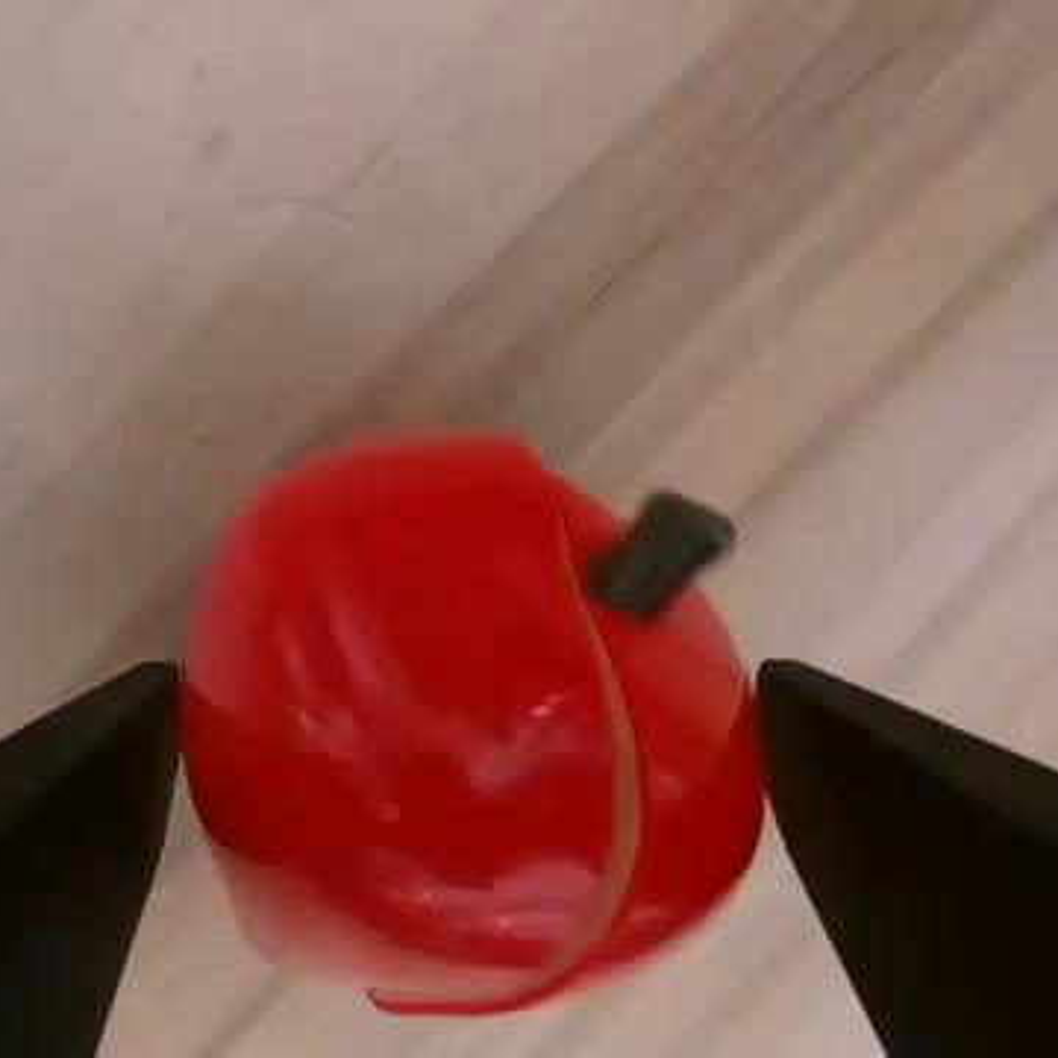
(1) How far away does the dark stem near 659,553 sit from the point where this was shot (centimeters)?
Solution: 9.1 cm.
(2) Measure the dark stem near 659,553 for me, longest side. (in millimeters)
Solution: 13 mm.
